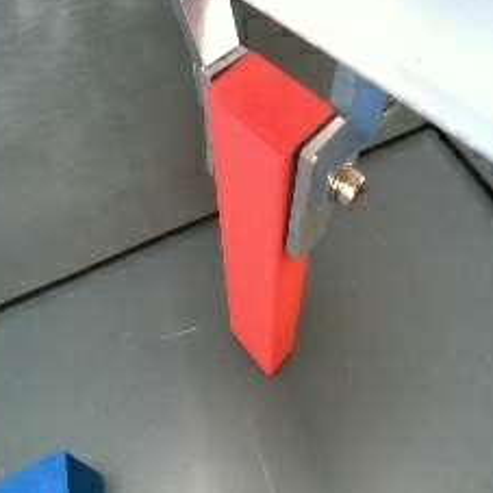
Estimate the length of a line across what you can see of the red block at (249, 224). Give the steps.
Physical span ≈ 14.1 cm
Opposite edges: (233, 331), (275, 67)
Span in the image = √((275 − 233)² + (331 − 67)²) = 267 px
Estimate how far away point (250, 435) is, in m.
0.218
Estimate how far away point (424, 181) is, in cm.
30.9
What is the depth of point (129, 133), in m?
0.266
